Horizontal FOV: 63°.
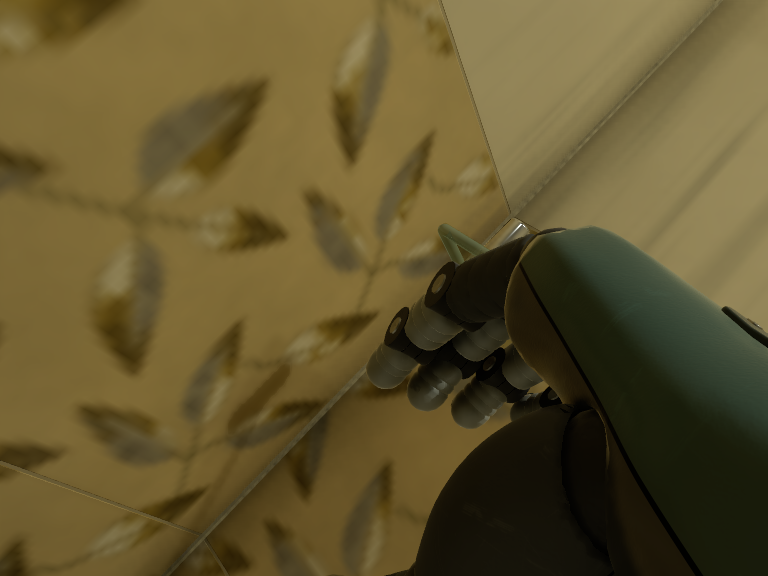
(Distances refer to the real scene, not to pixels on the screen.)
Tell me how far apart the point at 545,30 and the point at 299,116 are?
17.4cm

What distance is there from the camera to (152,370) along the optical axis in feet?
1.028

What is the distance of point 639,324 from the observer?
0.324ft

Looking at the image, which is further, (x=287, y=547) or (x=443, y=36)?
(x=287, y=547)

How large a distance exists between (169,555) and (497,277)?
1.107ft

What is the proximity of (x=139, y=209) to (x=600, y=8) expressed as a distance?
310mm

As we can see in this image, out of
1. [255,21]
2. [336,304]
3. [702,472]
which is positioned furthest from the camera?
[336,304]

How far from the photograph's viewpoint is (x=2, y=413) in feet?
0.894

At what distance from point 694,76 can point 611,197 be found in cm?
12.0

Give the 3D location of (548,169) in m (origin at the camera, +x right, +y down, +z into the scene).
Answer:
(0.118, -0.085, 0.452)

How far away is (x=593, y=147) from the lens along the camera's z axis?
1.499 ft

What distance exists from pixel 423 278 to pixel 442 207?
2.04 inches

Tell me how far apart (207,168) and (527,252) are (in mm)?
183

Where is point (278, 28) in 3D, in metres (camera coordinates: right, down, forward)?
(-0.045, -0.110, 0.266)

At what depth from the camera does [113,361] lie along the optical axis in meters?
0.296

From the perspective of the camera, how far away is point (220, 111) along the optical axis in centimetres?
26.8

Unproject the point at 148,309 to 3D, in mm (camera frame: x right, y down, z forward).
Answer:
(-110, 10, 294)

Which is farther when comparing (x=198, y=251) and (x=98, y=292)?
(x=198, y=251)

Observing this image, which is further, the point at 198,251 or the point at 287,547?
the point at 287,547

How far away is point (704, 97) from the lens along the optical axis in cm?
44.4

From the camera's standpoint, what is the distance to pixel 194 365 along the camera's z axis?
329mm

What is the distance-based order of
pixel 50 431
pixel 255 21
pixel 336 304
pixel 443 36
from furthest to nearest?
pixel 336 304, pixel 443 36, pixel 50 431, pixel 255 21

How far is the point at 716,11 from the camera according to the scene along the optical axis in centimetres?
48.3
